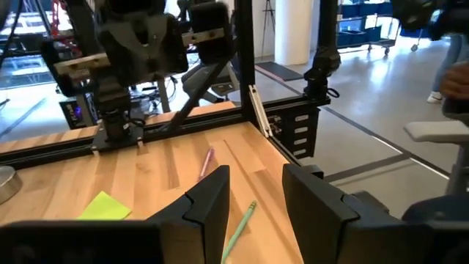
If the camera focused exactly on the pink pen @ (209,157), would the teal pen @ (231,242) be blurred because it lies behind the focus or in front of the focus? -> in front of the focus
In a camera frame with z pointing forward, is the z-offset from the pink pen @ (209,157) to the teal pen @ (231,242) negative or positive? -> negative
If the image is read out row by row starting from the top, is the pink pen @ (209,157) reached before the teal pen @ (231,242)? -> yes
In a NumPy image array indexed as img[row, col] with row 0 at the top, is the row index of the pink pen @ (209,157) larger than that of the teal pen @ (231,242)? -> no
